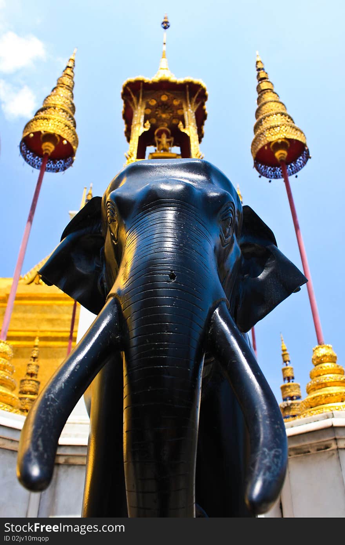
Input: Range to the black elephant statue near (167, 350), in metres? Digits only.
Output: 1.45
